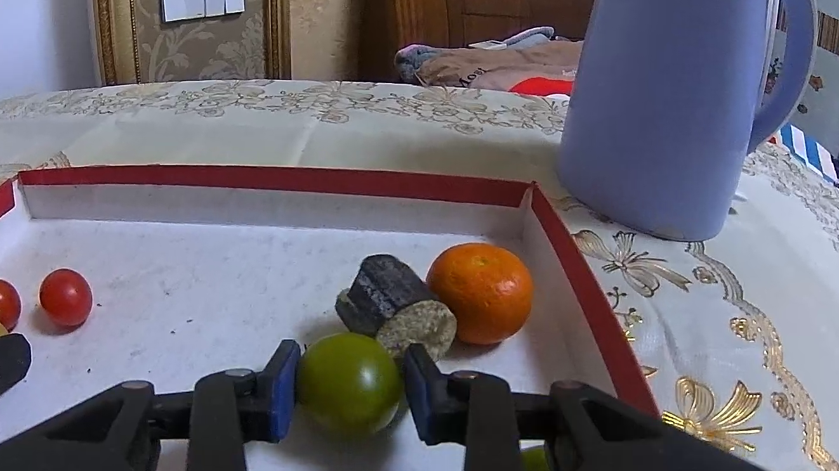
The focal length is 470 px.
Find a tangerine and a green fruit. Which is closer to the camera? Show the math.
Tangerine: pixel (483, 284), depth: about 17.6 cm
Green fruit: pixel (349, 384), depth: about 12.1 cm
Comparison: 12.1 < 17.6
Closer to the camera: green fruit
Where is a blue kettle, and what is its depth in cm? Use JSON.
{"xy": [666, 118], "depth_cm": 24.8}
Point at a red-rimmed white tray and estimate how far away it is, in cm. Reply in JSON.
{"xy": [204, 264], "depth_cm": 23.3}
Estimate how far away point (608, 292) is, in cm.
22.2
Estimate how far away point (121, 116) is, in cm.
43.4
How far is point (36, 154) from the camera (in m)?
0.369
